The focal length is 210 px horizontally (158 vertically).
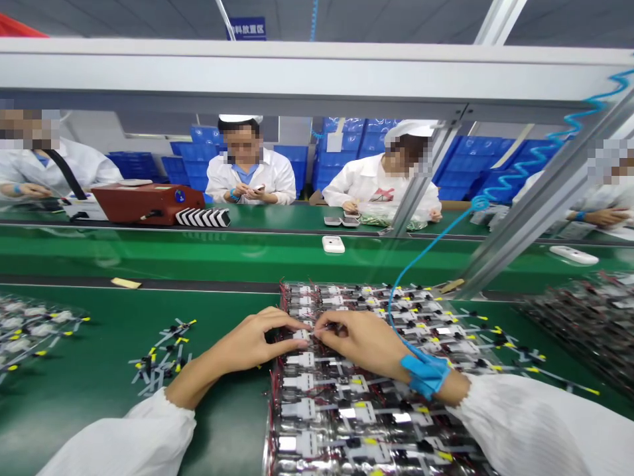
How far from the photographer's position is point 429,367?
192mm

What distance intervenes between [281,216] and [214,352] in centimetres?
108.2

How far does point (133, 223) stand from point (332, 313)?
845 mm

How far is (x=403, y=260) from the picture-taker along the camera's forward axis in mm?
884

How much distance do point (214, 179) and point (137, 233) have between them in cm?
56.6

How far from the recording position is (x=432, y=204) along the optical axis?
1029 millimetres

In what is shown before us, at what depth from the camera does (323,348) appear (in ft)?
0.964

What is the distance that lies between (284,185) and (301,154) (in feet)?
8.407

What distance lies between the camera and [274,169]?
3.618 ft

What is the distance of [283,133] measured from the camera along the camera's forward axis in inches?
182.19

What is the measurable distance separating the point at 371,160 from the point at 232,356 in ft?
3.655

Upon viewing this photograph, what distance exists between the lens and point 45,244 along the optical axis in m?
1.082

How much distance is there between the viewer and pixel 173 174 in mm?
3244

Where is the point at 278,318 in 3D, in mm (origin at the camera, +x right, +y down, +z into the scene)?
(-55, 150, 287)

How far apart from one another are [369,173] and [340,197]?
7.67 inches

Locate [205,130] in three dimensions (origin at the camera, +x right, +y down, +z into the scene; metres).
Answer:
(-1.752, -2.229, 3.138)

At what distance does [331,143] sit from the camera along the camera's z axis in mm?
2788

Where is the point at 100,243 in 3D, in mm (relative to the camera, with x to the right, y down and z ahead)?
(-997, 34, 841)
